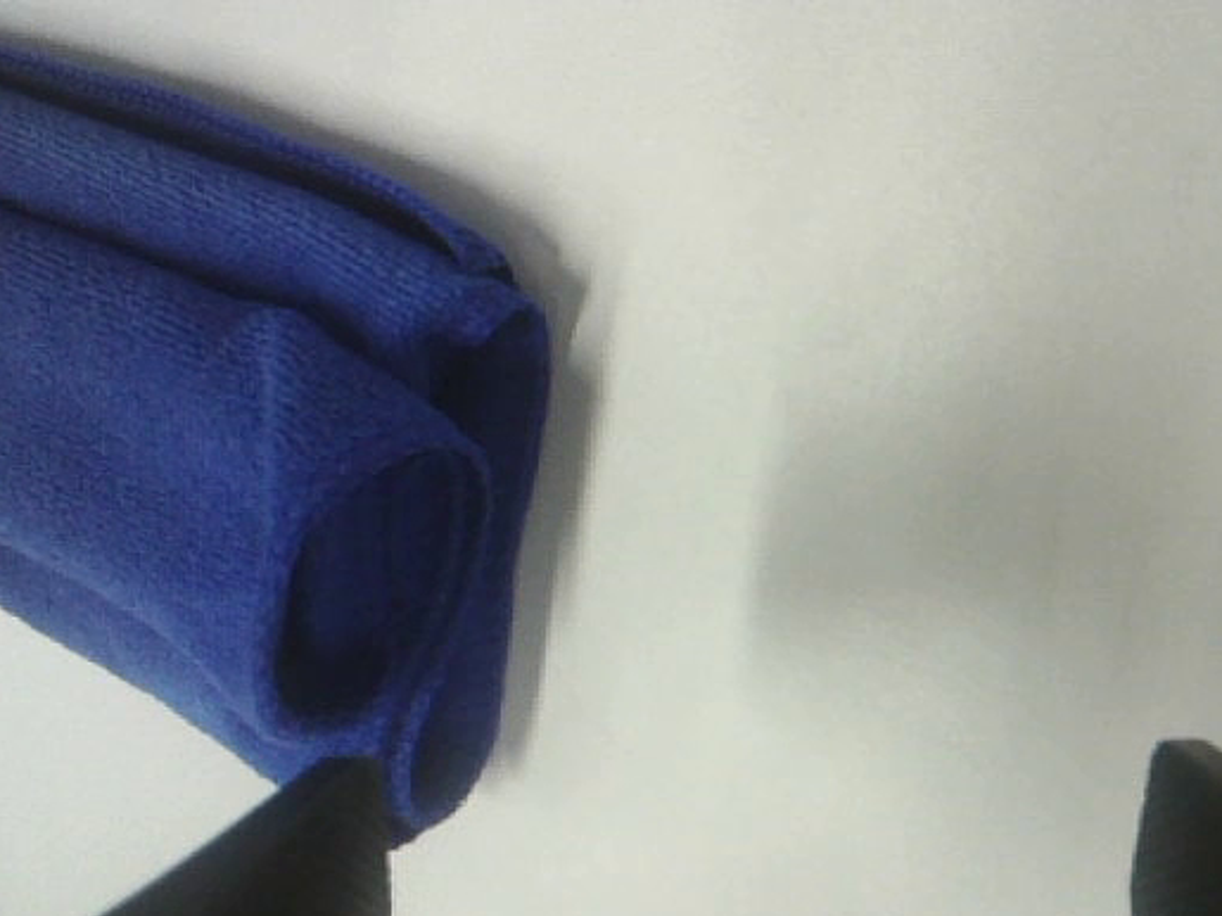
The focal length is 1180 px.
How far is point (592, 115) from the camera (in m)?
0.163
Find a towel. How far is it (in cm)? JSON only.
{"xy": [269, 373], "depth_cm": 15.2}
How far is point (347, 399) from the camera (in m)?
0.151
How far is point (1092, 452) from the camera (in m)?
0.146
